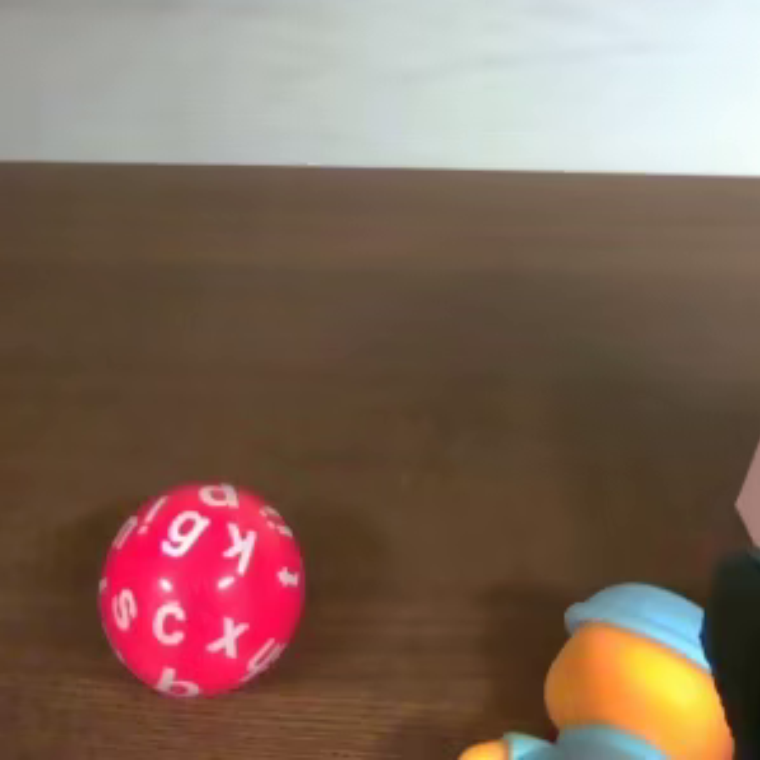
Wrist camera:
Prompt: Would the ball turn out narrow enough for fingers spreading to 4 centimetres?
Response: no

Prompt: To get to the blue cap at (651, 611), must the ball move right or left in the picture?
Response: right

